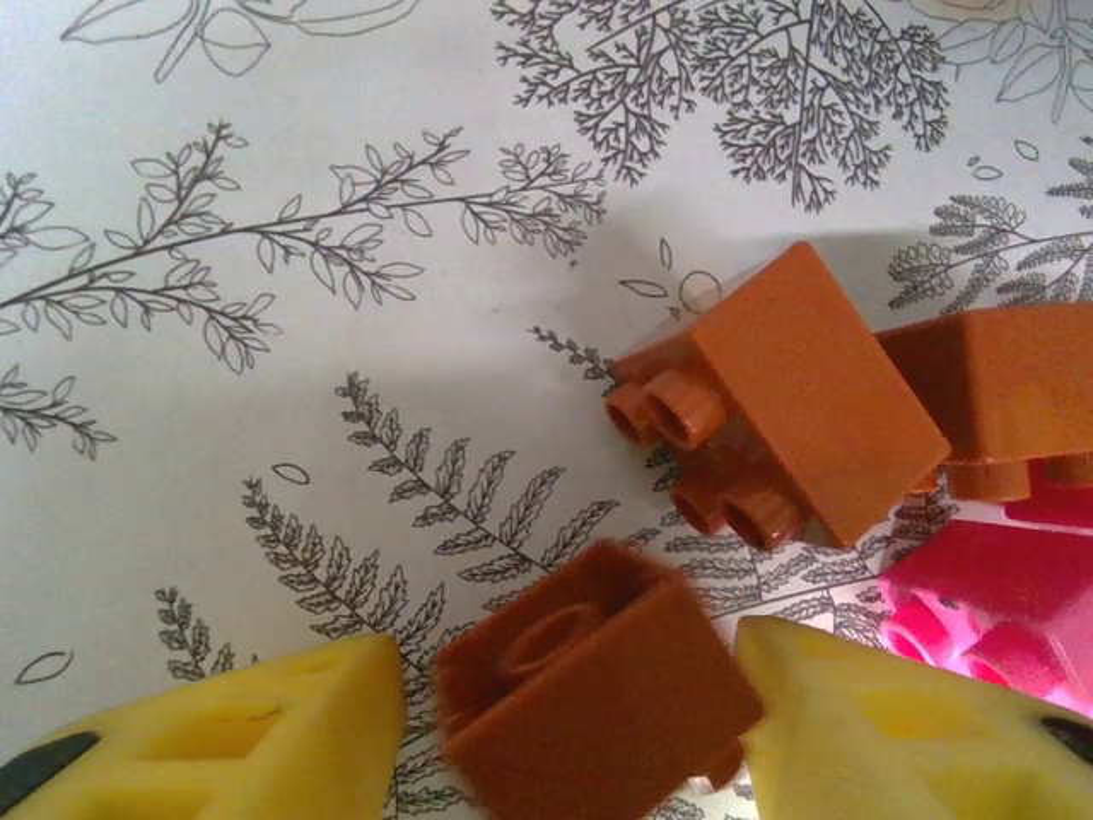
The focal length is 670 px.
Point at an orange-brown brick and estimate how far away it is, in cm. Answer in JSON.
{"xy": [598, 692], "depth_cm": 6.6}
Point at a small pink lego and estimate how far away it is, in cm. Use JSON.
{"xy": [993, 602], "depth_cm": 8.9}
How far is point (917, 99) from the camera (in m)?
0.118
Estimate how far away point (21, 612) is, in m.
0.085
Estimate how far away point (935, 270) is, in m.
0.117
